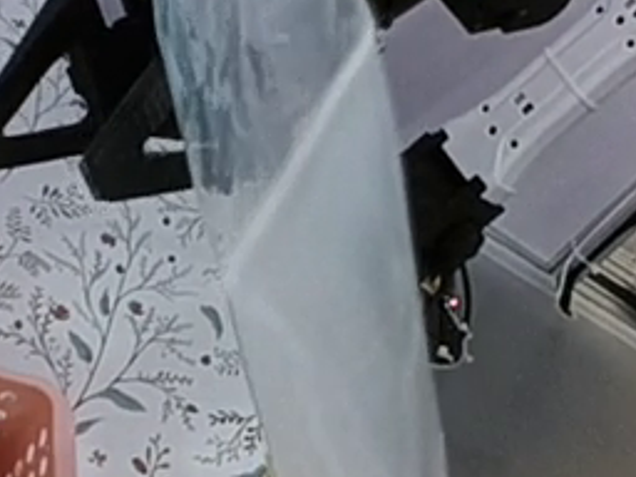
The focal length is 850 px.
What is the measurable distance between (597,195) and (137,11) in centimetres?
66.3

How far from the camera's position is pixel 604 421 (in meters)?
0.776

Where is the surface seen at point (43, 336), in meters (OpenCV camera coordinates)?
(-0.165, 0.060, 0.491)

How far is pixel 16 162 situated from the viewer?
28.7 centimetres

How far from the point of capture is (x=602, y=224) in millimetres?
883

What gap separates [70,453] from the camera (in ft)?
1.170

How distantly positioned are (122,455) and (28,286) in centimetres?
12.2

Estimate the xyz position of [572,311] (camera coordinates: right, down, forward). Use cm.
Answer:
(27.6, 8.3, 89.5)

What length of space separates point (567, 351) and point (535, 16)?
0.535 metres

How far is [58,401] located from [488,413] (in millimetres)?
412

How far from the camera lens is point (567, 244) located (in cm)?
90.8

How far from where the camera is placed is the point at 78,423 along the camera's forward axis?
46.5 centimetres

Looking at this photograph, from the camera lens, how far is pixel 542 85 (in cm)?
56.6

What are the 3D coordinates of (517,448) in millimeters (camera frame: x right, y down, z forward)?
(162, 176, 674)

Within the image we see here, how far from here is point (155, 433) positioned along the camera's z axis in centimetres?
49.2

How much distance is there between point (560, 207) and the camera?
88.0 centimetres
